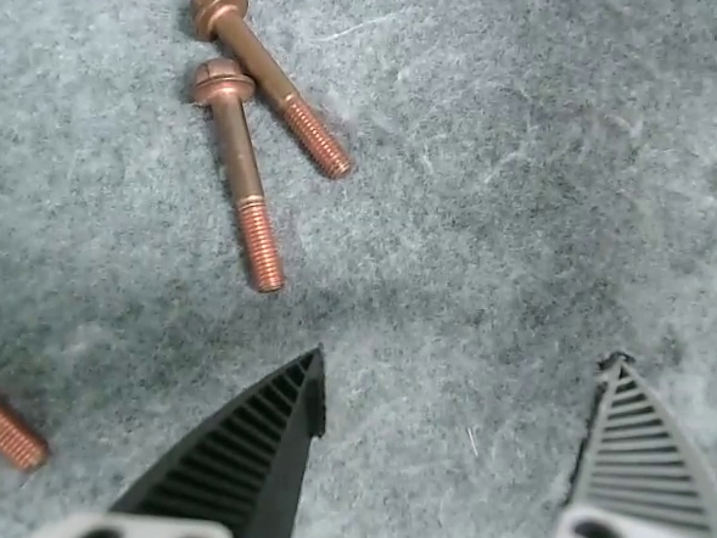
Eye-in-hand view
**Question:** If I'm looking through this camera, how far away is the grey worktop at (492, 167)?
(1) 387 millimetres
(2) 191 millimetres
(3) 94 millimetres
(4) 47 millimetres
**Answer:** 2

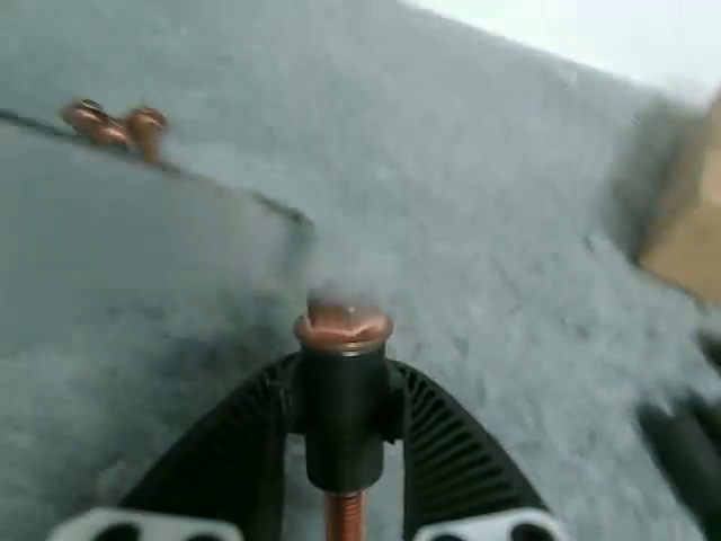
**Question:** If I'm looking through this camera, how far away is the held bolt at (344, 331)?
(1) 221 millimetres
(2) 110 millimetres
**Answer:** 2

